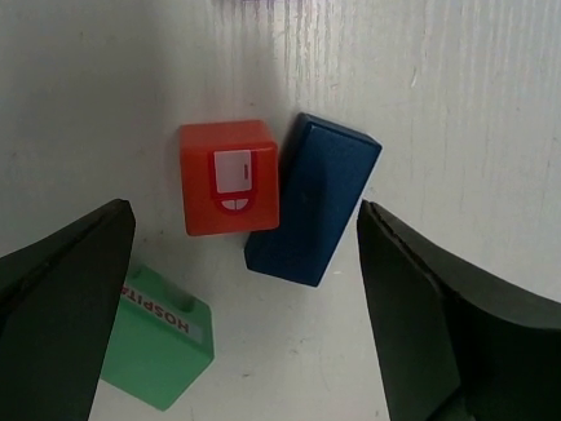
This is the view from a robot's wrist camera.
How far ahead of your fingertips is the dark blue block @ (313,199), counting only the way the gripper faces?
21 mm.
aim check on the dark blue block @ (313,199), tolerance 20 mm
No.
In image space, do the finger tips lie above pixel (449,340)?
Yes.
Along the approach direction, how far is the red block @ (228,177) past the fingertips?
12 mm.
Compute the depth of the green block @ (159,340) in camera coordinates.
171 mm.
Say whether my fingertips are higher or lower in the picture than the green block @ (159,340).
Higher.
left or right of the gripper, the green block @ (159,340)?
Left.
